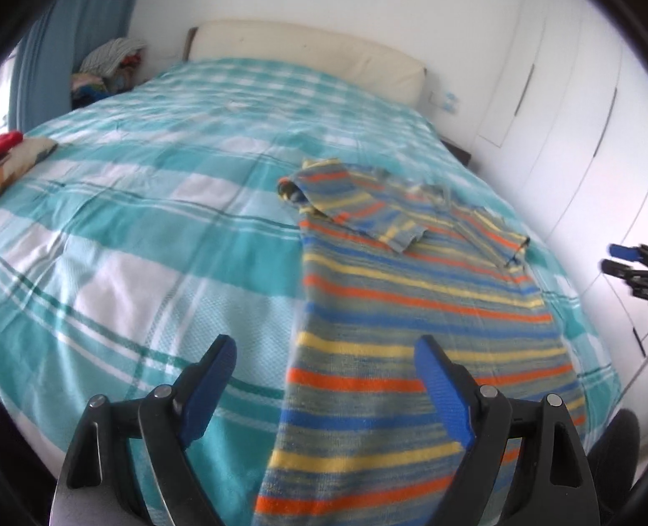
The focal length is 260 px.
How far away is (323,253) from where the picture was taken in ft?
0.784

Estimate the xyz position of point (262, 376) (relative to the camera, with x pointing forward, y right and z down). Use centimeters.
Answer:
(14.6, -3.8, 7.1)

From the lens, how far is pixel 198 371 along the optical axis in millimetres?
78

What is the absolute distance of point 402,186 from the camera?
430 millimetres

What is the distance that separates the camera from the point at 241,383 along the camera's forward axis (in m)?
0.138

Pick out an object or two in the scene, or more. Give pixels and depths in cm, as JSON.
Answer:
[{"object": "teal checked bed", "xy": [160, 201], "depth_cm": 24.6}, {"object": "cream pillow", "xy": [310, 55], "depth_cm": 123.2}, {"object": "striped shirt", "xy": [402, 326], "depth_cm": 19.8}]

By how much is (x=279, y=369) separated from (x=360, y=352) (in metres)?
0.058

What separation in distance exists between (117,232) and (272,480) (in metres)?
0.250

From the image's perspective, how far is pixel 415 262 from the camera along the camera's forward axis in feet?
0.897

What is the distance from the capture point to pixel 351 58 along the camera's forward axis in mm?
1258

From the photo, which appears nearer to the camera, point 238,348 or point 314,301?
point 238,348

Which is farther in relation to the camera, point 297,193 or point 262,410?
point 297,193

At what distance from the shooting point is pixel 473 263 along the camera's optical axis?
12.14 inches

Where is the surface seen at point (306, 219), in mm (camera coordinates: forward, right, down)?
(275, -19, -47)

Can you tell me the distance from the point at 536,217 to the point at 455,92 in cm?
115.7

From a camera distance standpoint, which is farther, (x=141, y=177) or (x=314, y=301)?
(x=141, y=177)

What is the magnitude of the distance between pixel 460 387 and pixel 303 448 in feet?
0.308

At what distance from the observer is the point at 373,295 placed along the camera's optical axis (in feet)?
0.712
